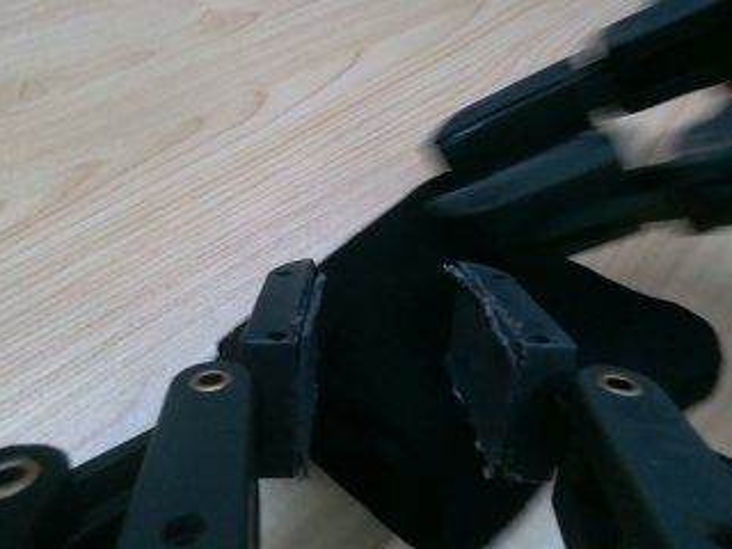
Q1. Is the spot at pixel 172,204 more remote from the camera than the spot at pixel 456,202? Reply YES or NO.
A1. YES.

Q2. Farther one, the spot at pixel 685,287 or the spot at pixel 49,282?
A2. The spot at pixel 685,287.

Q3. distance camera the spot at pixel 161,337
A3. 14.5 cm.

Q4. Tell me the distance from the viewpoint to the spot at pixel 193,424.
A4. 6.2 cm.

Q5. Can you tell how far the spot at pixel 705,307 is from the camera?
A5. 18.6 cm.

